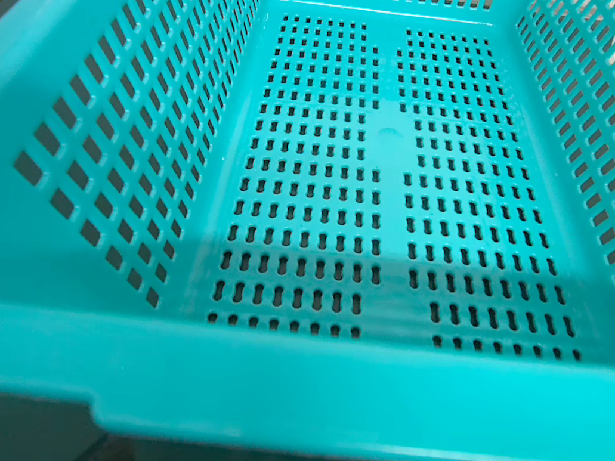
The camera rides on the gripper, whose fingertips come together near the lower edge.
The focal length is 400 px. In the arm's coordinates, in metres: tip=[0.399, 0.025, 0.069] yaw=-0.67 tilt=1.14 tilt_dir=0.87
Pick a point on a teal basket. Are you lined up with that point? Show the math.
Teal basket: pixel (391, 170)
Where the gripper would land if lowered vertically: (326, 454)
Offset right in the image ≈ 0.042 m
Offset up in the image ≈ 0.148 m
Image right, in the arm's axes = (cos(yaw), sin(yaw)) = (cos(-0.67), sin(-0.67)) = (0.784, -0.621)
Image up, in the arm's axes = (-sin(yaw), cos(yaw)) = (0.621, 0.784)
Move = offset right * image right + offset up * image up = 0.042 * (0.784, -0.621) + 0.148 * (0.621, 0.784) = (0.125, 0.090) m
Goal = tip + move = (0.399, 0.025) + (0.125, 0.090) = (0.524, 0.115) m
Length of the move = sqrt(0.125^2 + 0.090^2) = 0.154 m
Lined up (within 0.02 m)? 0.154 >= 0.02, so no
